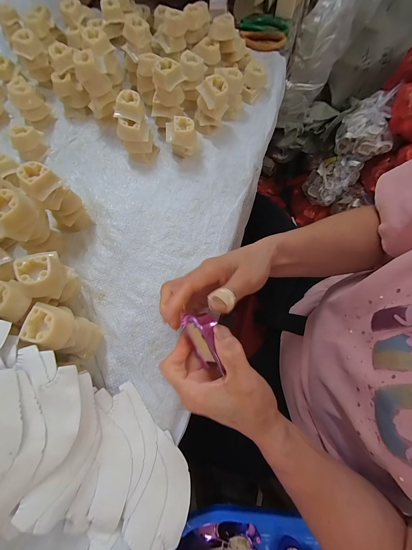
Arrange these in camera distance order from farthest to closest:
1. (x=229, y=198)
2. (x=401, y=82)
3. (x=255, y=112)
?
(x=401, y=82), (x=255, y=112), (x=229, y=198)

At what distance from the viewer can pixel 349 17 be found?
906 millimetres

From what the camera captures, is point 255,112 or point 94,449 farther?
point 255,112

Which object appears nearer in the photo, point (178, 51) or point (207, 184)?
point (207, 184)

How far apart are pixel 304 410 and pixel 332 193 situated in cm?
106.3

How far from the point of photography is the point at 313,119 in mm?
1035

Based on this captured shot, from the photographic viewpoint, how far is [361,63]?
1064 millimetres

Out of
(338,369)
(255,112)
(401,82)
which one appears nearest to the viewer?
(338,369)

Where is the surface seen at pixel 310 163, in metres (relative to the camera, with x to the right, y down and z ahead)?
(0.538, -0.565, 1.253)

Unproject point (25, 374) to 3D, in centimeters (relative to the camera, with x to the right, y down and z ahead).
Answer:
(-15.3, 8.5, 17.0)

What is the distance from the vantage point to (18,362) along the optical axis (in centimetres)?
17.3

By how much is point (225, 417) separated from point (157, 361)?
108mm

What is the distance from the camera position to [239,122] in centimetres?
41.6

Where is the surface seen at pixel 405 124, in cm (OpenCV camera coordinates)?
(73.2, -54.5, 92.3)

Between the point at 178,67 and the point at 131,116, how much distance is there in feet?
0.306

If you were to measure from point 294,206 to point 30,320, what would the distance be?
4.146 ft

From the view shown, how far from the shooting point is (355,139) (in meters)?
0.992

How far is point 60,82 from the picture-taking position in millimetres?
371

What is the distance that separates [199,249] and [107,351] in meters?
0.177

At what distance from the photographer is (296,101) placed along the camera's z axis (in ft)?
3.222

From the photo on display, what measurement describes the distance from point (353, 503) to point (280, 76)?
62.5 centimetres

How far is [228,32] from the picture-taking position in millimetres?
422
